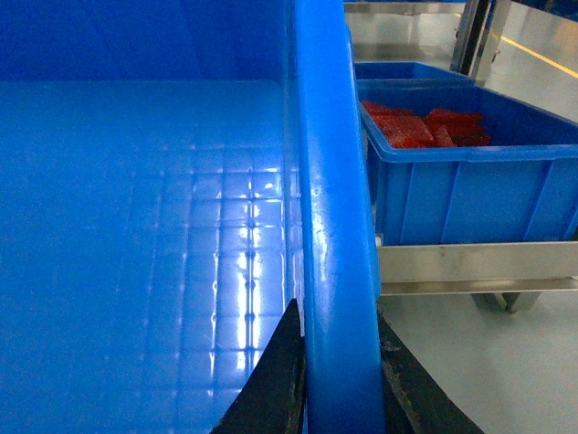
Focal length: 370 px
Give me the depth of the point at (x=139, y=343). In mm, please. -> ~221 mm
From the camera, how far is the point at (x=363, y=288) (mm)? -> ~81 mm
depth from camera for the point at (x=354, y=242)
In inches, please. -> ~3.4 in
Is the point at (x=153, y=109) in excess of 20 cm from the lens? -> yes
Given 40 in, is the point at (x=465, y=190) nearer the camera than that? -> yes
